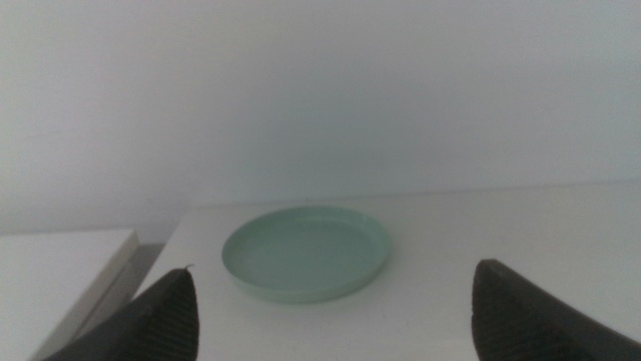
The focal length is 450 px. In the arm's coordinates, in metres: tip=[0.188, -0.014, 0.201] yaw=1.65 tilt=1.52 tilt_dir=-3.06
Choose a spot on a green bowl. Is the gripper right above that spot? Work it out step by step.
Green bowl: at (307, 252)
Going straight down, the gripper lands: below the image
Error right in the image ~ -0.025 m
Error up in the image ~ 0.358 m
Image right, in the arm's axes = (cos(yaw), sin(yaw)) = (cos(1.65), sin(1.65)) = (-0.079, 0.997)
Image up, in the arm's axes = (-sin(yaw), cos(yaw)) = (-0.997, -0.079)
Move = error right * image right + error up * image up = -0.025 * (-0.079, 0.997) + 0.358 * (-0.997, -0.079) = (-0.355, -0.053) m
Goal = tip + move = (0.188, -0.014) + (-0.355, -0.053) = (-0.167, -0.067) m
Distance to move = sqrt((-0.355)**2 + (-0.053)**2) = 0.359 m
Lined up (within 0.02 m)? 0.359 >= 0.02, so no
